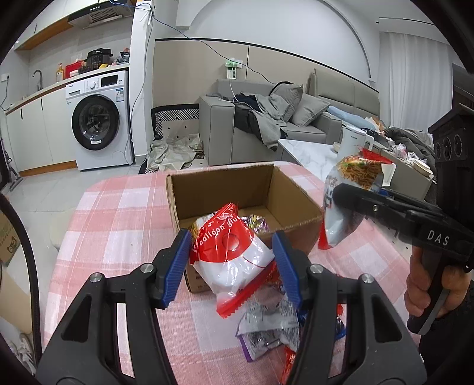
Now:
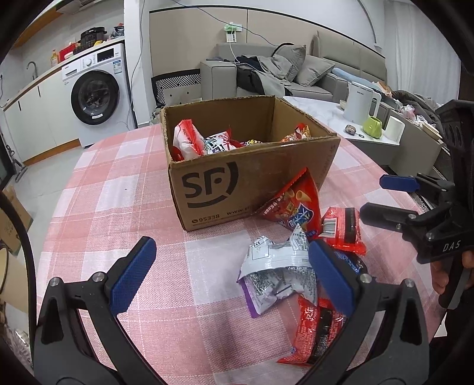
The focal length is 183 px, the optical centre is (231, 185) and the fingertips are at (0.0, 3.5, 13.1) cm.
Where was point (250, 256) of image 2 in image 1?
[247, 319]
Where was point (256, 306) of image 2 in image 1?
[251, 354]
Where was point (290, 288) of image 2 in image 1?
[278, 341]
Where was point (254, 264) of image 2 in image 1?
[250, 325]
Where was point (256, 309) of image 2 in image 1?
[251, 356]
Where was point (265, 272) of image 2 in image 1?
[259, 332]
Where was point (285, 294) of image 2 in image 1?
[274, 345]
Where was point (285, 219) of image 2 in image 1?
[276, 285]
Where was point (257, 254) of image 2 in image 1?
[253, 318]
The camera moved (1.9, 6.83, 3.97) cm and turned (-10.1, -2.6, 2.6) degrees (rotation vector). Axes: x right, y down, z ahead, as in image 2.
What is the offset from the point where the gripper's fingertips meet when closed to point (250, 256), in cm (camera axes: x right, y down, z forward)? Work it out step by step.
Match in image 1: (247, 319)
Lens distortion: too large to triangulate
Estimated depth ~ 18.9 cm
Right of the camera ~ 2.1 cm
Down from the camera ~ 7.8 cm
From the fingertips = (right, down, depth) - fingertips = (2.1, 7.8, 18.9) - (0.0, 3.5, 13.1) = (2.1, 4.3, 5.8) cm
Would closing now pinch that exact spot? no
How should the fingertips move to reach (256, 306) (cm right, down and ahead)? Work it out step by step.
Match in image 1: (251, 354)
Lens distortion: too large to triangulate
Estimated depth ~ 17.4 cm
Right of the camera ~ 2.8 cm
Down from the camera ~ 13.8 cm
From the fingertips = (right, down, depth) - fingertips = (2.8, 13.8, 17.4) - (0.0, 3.5, 13.1) = (2.8, 10.3, 4.3) cm
Would closing now pinch that exact spot? no
